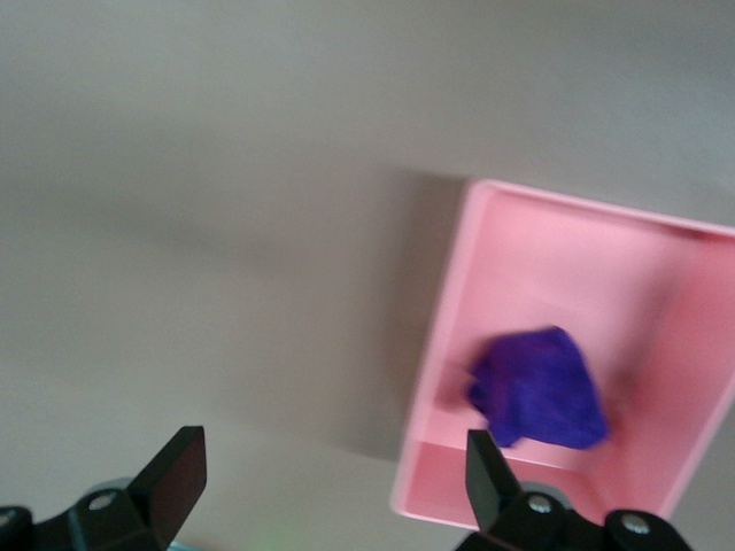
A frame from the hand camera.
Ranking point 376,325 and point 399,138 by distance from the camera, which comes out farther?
point 376,325

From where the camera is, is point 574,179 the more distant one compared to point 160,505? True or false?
true

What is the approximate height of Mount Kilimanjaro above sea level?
Approximately 5,895 metres.

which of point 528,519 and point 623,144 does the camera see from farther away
point 623,144

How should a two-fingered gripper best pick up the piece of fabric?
Pinch a raised fold, then lift gently.

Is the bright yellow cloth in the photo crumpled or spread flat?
Crumpled, but it is bluish purple, not yellow.

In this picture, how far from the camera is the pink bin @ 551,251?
about 16.8 inches

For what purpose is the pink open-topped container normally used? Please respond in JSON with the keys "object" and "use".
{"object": "pink open-topped container", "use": "holding and storing items"}

